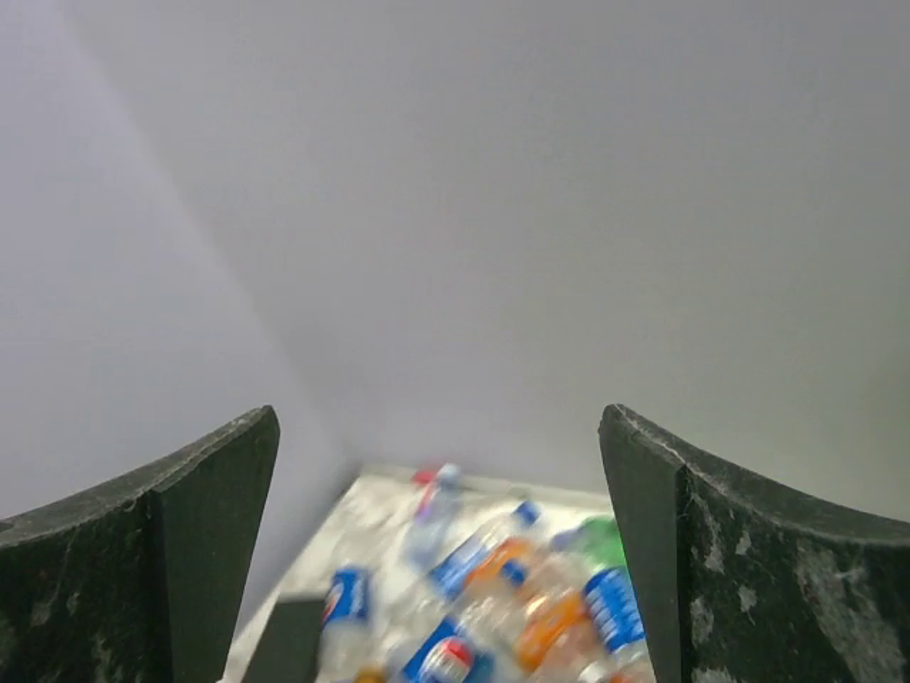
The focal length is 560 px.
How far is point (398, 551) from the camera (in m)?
0.855
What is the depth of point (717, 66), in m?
0.440
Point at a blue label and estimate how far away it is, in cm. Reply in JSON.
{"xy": [612, 604], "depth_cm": 57.6}
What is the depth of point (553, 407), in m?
0.755
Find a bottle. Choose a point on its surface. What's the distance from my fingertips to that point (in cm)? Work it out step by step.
Where the fingertips would meet: at (437, 418), depth ≈ 14.9 cm
Bottle: at (441, 501), depth ≈ 89.1 cm
Forward = object depth − fingertip depth = 89.1 − 14.9 = 74.2 cm
Right of the fingertips ≈ -2.3 cm
Down from the fingertips ≈ 23.0 cm
Straight-line distance = √(forward² + right² + down²) = √(74.2² + (-2.3)² + 23.0²) = 77.7 cm
